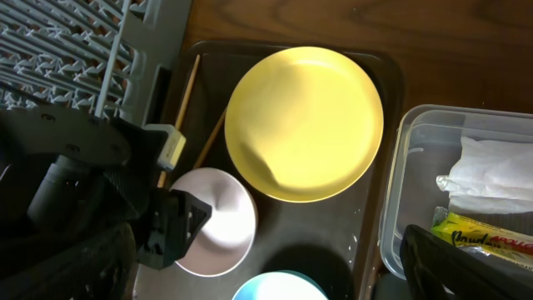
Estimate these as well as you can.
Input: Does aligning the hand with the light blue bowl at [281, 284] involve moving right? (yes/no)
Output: Yes.
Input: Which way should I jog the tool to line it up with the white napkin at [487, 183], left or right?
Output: Right!
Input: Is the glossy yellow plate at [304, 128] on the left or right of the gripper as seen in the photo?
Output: The glossy yellow plate at [304, 128]? right.
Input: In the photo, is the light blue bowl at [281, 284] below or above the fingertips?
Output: In the photo, the light blue bowl at [281, 284] is below the fingertips.
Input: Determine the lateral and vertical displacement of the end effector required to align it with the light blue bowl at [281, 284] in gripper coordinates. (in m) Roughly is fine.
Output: Go 0.02 m right and 0.19 m down.
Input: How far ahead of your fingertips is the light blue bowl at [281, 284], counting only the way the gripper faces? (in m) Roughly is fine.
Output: Roughly 0.14 m ahead of the tips.
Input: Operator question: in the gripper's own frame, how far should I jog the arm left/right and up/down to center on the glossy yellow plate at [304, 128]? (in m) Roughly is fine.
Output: Shift 0.05 m right and 0.04 m down.
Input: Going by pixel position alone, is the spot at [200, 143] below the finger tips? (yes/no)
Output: No.
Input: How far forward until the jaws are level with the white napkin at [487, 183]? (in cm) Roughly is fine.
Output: 15 cm forward.
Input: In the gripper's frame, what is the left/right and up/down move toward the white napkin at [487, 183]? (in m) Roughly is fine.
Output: Move 0.21 m right and 0.06 m down.
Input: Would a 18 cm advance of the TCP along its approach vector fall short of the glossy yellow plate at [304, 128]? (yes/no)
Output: Yes.
